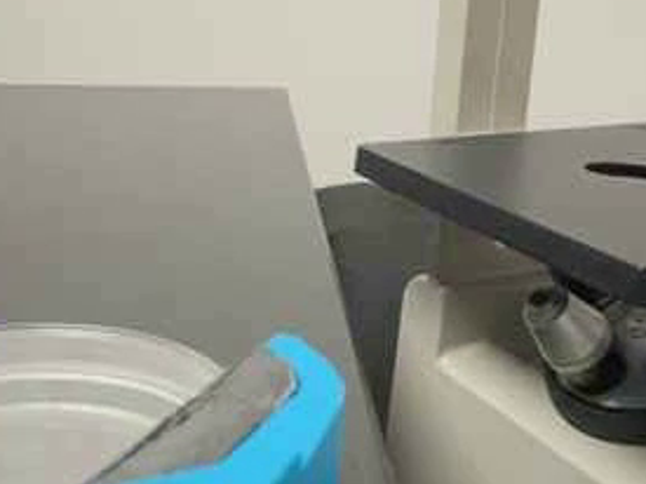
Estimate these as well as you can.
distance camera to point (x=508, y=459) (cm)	39
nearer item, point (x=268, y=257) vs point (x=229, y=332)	point (x=229, y=332)
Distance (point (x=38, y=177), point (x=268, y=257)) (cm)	15
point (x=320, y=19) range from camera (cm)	111
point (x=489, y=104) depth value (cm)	47
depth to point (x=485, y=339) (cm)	43
